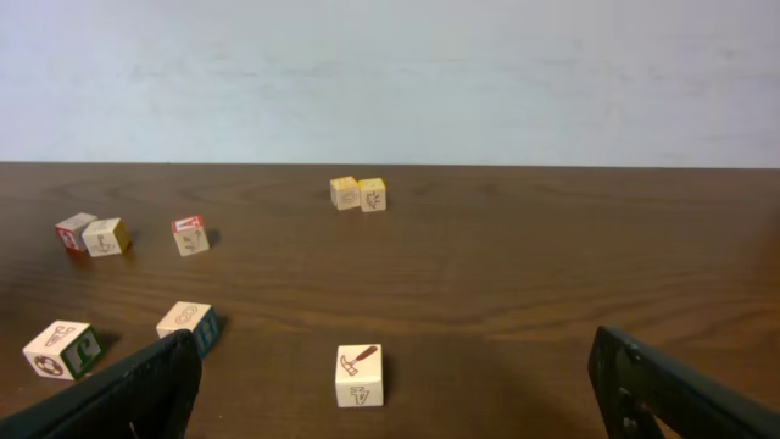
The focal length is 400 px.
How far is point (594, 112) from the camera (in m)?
0.542
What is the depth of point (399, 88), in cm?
54.8
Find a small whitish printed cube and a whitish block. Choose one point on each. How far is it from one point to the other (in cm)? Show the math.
Small whitish printed cube: at (63, 351), depth ≈ 27.3 cm
Whitish block: at (71, 227), depth ≈ 41.5 cm
Gap in the image plane ≈ 13.7 cm
Depth gap = 41.5 − 27.3 = 14.2 cm
Distance = √(gap in the image plane² + depth gap²) = √(13.7² + 14.2²) = 19.7 cm
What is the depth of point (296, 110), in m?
0.577
